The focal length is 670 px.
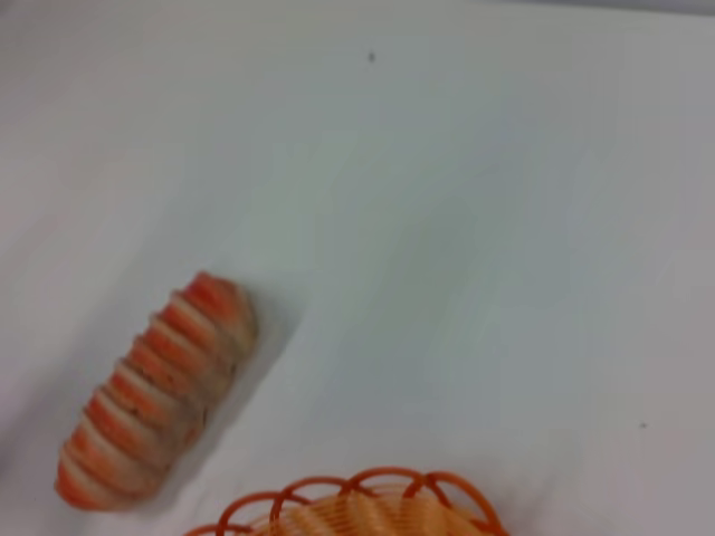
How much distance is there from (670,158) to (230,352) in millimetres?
246

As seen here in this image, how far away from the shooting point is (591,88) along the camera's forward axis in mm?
376

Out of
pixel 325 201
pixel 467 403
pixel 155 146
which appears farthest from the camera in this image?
pixel 155 146

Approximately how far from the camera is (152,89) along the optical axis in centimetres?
56.4

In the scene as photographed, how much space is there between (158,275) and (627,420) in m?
0.303

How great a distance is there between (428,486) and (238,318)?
13.8 centimetres

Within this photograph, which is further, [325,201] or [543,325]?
[325,201]

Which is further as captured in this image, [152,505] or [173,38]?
[173,38]

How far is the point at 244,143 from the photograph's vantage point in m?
0.480

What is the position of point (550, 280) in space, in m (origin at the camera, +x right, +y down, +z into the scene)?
(0.090, 0.005, 0.330)

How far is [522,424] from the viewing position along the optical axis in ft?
0.992

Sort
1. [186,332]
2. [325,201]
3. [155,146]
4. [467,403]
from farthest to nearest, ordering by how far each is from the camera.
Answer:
[155,146] > [325,201] > [186,332] > [467,403]

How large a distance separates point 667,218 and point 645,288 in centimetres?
3.8

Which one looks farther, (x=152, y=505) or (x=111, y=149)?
(x=111, y=149)

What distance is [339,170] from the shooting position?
0.428 metres

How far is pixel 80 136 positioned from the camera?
0.575 m

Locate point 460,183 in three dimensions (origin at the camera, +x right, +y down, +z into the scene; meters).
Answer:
(0.054, -0.049, 0.382)

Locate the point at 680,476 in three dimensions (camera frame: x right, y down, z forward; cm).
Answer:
(12.3, 8.1, 26.7)

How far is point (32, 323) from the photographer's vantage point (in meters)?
0.481

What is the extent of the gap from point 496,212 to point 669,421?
5.35 inches

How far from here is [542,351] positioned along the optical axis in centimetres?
31.5

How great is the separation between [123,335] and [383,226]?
185 millimetres

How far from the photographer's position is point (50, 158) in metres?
0.578
